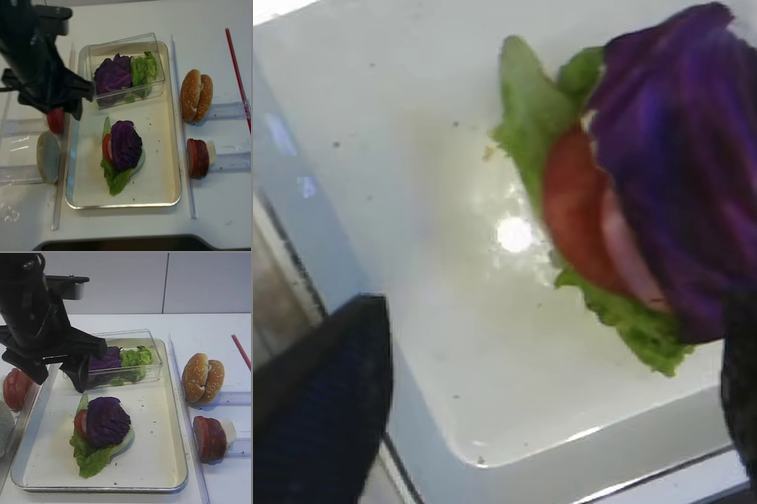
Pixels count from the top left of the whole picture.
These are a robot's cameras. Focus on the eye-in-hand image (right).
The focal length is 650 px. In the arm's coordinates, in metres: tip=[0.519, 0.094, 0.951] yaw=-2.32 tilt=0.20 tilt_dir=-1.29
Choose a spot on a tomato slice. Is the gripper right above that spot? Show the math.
Tomato slice: at (572, 210)
Going straight down, the gripper lands at: (520, 203)
Gap right in the image ≈ 0.014 m
Gap up in the image ≈ 0.005 m
Image right, in the arm's axes = (cos(yaw), sin(yaw)) = (cos(-2.32), sin(-2.32)) = (-0.681, -0.732)
Image up, in the arm's axes = (-sin(yaw), cos(yaw)) = (0.732, -0.681)
Move = gap right × image right + gap up × image up = 0.014 × (-0.681, -0.732) + 0.005 × (0.732, -0.681) = (-0.006, -0.014) m
Target = tip + move = (0.519, 0.094) + (-0.006, -0.014) = (0.513, 0.080) m
Distance to move = √((-0.006)² + (-0.014)²) = 0.015 m
Lined up (within 0.02 m)? 0.015 < 0.02, so yes
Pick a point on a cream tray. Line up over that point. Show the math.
Cream tray: at (461, 341)
Going straight down, the gripper lands at: (520, 203)
Gap right in the image ≈ -0.022 m
Gap up in the image ≈ -0.052 m
Image right, in the arm's axes = (cos(yaw), sin(yaw)) = (cos(-2.32), sin(-2.32)) = (-0.681, -0.732)
Image up, in the arm's axes = (-sin(yaw), cos(yaw)) = (0.732, -0.681)
Move = gap right × image right + gap up × image up = -0.022 × (-0.681, -0.732) + (-0.052) × (0.732, -0.681) = (-0.023, 0.052) m
Target = tip + move = (0.519, 0.094) + (-0.023, 0.052) = (0.496, 0.146) m
Distance to move = √((-0.023)² + 0.052²) = 0.057 m
Lined up before the move (within 0.02 m)? 0.057 ≥ 0.02, so no
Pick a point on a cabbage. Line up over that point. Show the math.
Cabbage: at (712, 167)
Going straight down, the gripper lands at: (520, 203)
Gap right in the image ≈ 0.050 m
Gap up in the image ≈ 0.021 m
Image right, in the arm's axes = (cos(yaw), sin(yaw)) = (cos(-2.32), sin(-2.32)) = (-0.681, -0.732)
Image up, in the arm's axes = (-sin(yaw), cos(yaw)) = (0.732, -0.681)
Move = gap right × image right + gap up × image up = 0.050 × (-0.681, -0.732) + 0.021 × (0.732, -0.681) = (-0.019, -0.051) m
Target = tip + move = (0.519, 0.094) + (-0.019, -0.051) = (0.500, 0.043) m
Distance to move = √((-0.019)² + (-0.051)²) = 0.054 m
Lined up before the move (within 0.02 m)? 0.054 ≥ 0.02, so no
